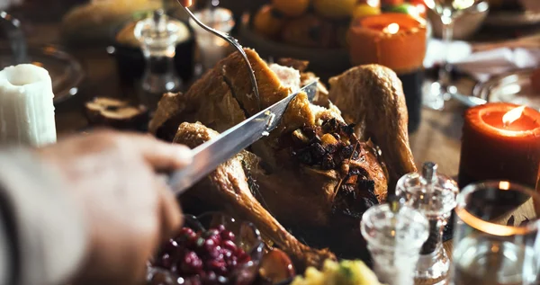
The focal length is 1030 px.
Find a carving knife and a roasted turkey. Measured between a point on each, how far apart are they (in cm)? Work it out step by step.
Carving knife: at (233, 142), depth ~ 106.5 cm
Roasted turkey: at (297, 150), depth ~ 115.1 cm
Offset across the image ~ 6.9 cm
Depth offset = 115.1 - 106.5 = 8.6 cm
Total distance = sqrt(offset across the image**2 + depth offset**2) = sqrt(6.9**2 + 8.6**2) = 11.0 cm
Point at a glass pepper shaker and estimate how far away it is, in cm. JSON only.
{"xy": [159, 55], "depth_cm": 150.8}
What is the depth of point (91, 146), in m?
0.89
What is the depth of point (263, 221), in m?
1.09
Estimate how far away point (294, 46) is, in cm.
152.6
